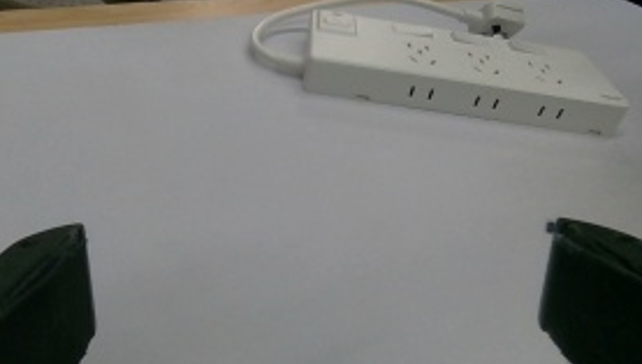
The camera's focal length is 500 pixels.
1. Verify: the surface at (246, 239) has smaller depth from the camera than the surface at (624, 56). Answer yes or no.
yes
2. What is the distance between the camera and the surface at (105, 251)?
about 20.3 cm
3. How far is the surface at (8, 286) from where the picture was taken?
about 6.3 cm
4. Estimate the true distance between the surface at (446, 170) and the surface at (624, 56).
about 30.8 cm
5. Please tell me whether the surface at (75, 56) or the surface at (246, 284) is farther from the camera.
the surface at (75, 56)
6. Are the camera and the surface at (446, 170) separated by more than 17 cm? Answer yes or no.
yes
7. I want to know how far the surface at (246, 239) is from the surface at (8, 286).
about 16.2 cm
